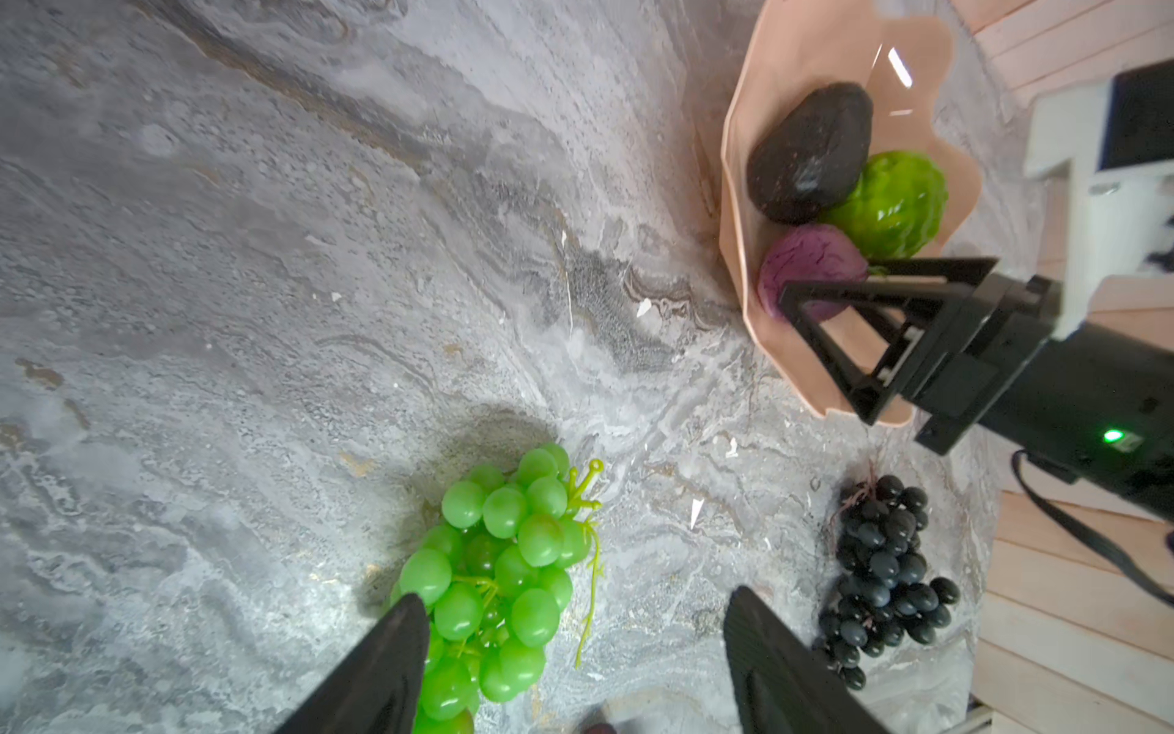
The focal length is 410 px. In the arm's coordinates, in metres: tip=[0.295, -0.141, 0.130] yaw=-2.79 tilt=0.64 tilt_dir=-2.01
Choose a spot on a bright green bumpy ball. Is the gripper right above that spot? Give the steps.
Bright green bumpy ball: at (894, 205)
Spot straight below the gripper: (470, 503)
Gap right in the image: about 0.244 m
Gap up in the image: about 0.144 m
Image right, in the arm's axes = (cos(yaw), sin(yaw)) = (cos(-2.79), sin(-2.79)) = (-0.939, -0.344)
Image up, in the arm's axes = (-sin(yaw), cos(yaw)) = (0.344, -0.939)
Move = gap right * image right + gap up * image up = 0.244 * (-0.939, -0.344) + 0.144 * (0.344, -0.939) = (-0.180, -0.219) m
Target = tip + move = (0.295, -0.141) + (-0.180, -0.219) = (0.115, -0.360) m
Length of the move = sqrt((-0.180)^2 + (-0.219)^2) = 0.283 m
Lined up (within 0.02 m)? 0.283 >= 0.02, so no
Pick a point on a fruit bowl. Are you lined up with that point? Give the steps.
Fruit bowl: at (817, 41)
Spot straight below the gripper: (470, 503)
Gap right in the image: about 0.206 m
Gap up in the image: about 0.237 m
Image right, in the arm's axes = (cos(yaw), sin(yaw)) = (cos(-2.79), sin(-2.79)) = (-0.939, -0.344)
Image up, in the arm's axes = (-sin(yaw), cos(yaw)) = (0.344, -0.939)
Move = gap right * image right + gap up * image up = 0.206 * (-0.939, -0.344) + 0.237 * (0.344, -0.939) = (-0.112, -0.293) m
Target = tip + move = (0.295, -0.141) + (-0.112, -0.293) = (0.183, -0.434) m
Length of the move = sqrt((-0.112)^2 + (-0.293)^2) = 0.314 m
Lined up (within 0.02 m)? 0.314 >= 0.02, so no
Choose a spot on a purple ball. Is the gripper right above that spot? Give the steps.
Purple ball: at (813, 253)
Spot straight below the gripper: (470, 503)
Gap right in the image: about 0.193 m
Gap up in the image: about 0.114 m
Image right, in the arm's axes = (cos(yaw), sin(yaw)) = (cos(-2.79), sin(-2.79)) = (-0.939, -0.344)
Image up, in the arm's axes = (-sin(yaw), cos(yaw)) = (0.344, -0.939)
Move = gap right * image right + gap up * image up = 0.193 * (-0.939, -0.344) + 0.114 * (0.344, -0.939) = (-0.142, -0.173) m
Target = tip + move = (0.295, -0.141) + (-0.142, -0.173) = (0.153, -0.314) m
Length of the move = sqrt((-0.142)^2 + (-0.173)^2) = 0.224 m
Lined up (within 0.02 m)? 0.224 >= 0.02, so no
